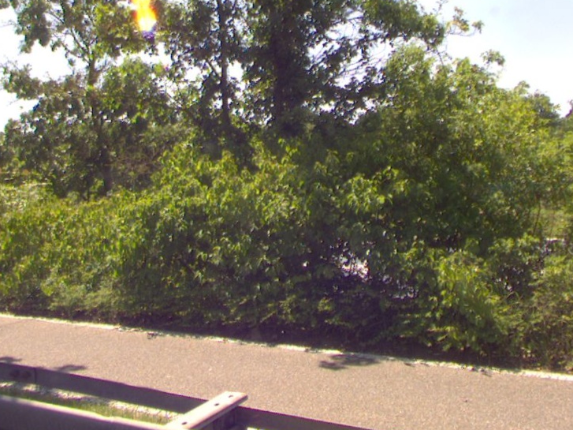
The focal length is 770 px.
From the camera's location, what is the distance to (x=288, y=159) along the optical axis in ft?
25.5

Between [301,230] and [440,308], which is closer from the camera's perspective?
[440,308]

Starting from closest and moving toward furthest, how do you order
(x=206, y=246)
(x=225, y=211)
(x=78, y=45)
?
(x=225, y=211), (x=206, y=246), (x=78, y=45)

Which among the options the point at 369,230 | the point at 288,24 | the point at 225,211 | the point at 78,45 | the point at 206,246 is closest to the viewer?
the point at 369,230

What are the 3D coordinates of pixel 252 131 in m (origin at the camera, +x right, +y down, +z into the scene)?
(-0.45, -1.04, 9.96)

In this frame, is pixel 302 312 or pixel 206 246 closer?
pixel 302 312

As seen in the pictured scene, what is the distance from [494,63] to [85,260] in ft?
16.4

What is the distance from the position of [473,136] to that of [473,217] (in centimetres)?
65

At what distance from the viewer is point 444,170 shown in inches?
260

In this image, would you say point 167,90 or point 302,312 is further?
point 167,90

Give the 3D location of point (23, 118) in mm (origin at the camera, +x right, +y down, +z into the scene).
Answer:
(-5412, -1902, 15333)

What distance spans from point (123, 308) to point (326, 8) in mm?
4067

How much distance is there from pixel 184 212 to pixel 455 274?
8.55 ft

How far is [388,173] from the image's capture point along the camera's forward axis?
6.77m

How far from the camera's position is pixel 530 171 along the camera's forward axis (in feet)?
22.2

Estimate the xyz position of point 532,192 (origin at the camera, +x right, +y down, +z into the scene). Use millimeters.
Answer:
(2100, -198, 7021)

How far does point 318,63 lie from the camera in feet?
29.9

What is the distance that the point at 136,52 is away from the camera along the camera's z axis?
948 centimetres

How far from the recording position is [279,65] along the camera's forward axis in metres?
9.22

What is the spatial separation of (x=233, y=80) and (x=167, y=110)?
3.10 feet

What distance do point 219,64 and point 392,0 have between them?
2.04 meters

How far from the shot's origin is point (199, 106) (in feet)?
31.8

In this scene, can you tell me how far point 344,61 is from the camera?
375 inches
